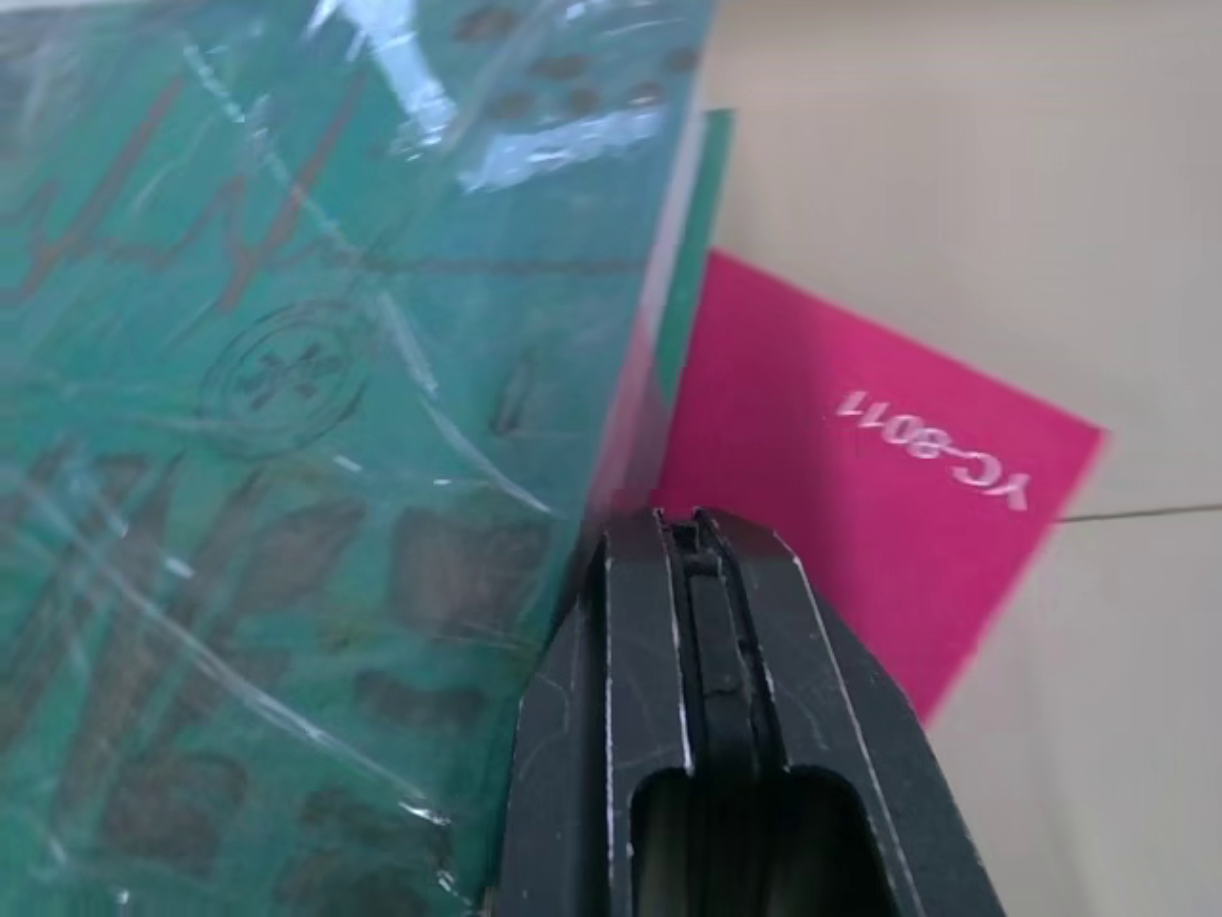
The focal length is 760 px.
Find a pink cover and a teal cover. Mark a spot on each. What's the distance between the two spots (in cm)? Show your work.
Pink cover: pixel (869, 470), depth ≈ 11.0 cm
Teal cover: pixel (289, 438), depth ≈ 11.0 cm
Gap across the image ≈ 8.5 cm
Depth gap = 11.0 - 11.0 = 0.0 cm
Distance = sqrt(gap across the image^2 + depth gap^2) = sqrt(8.5^2 + 0.0^2) = 8.5 cm
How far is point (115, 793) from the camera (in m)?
0.09
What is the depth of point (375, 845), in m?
0.08
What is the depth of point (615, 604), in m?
0.07
